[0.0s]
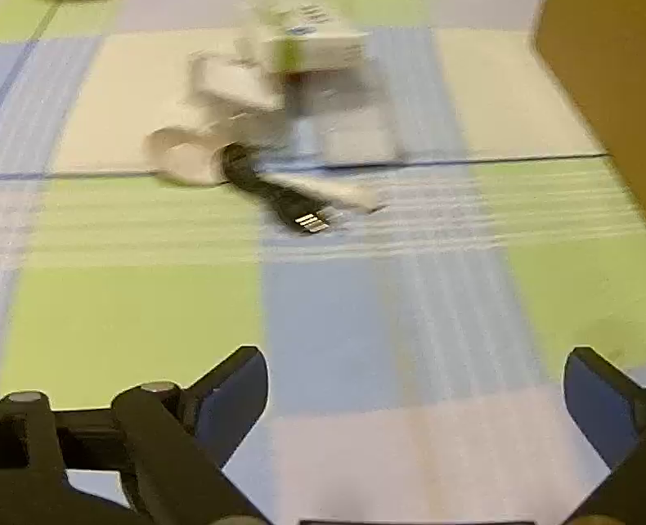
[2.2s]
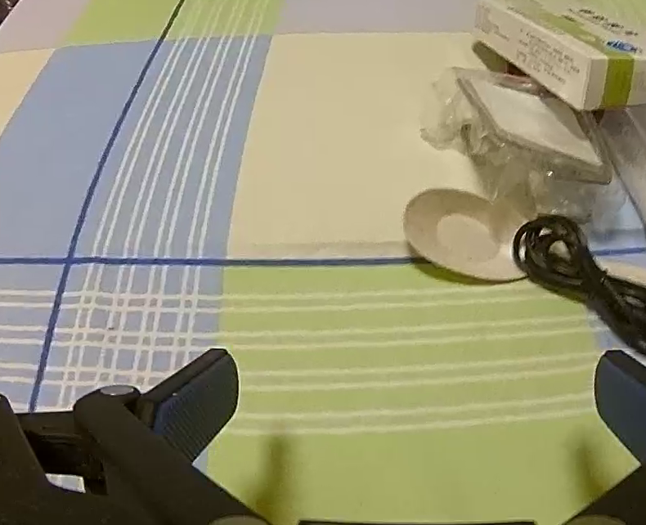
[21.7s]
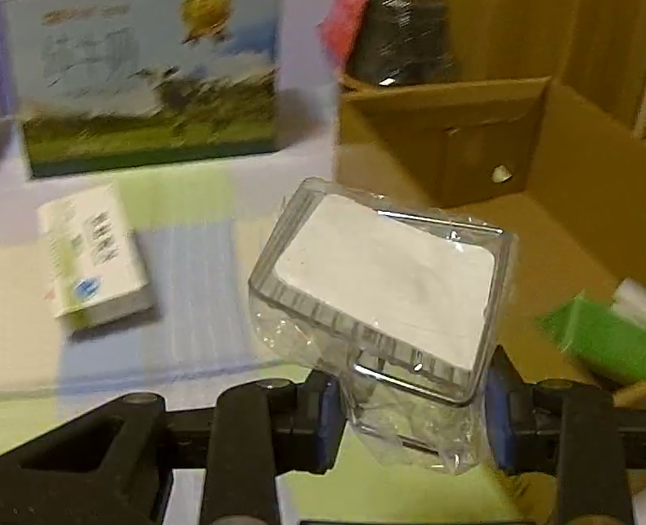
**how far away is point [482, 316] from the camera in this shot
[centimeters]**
14.6 cm

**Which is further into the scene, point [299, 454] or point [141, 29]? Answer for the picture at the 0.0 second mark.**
point [141, 29]

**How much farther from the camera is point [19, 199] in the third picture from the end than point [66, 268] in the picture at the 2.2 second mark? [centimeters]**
11.8 cm

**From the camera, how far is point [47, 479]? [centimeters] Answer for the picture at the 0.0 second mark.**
7.0 cm

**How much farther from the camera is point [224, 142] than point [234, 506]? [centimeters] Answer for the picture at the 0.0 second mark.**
31.9 cm

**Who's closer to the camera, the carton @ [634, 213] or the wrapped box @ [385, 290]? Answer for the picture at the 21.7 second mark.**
the wrapped box

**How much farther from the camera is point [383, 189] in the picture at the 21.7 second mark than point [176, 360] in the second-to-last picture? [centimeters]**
18.9 cm

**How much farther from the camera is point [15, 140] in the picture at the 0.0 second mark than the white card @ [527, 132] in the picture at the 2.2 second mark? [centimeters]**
16.8 cm

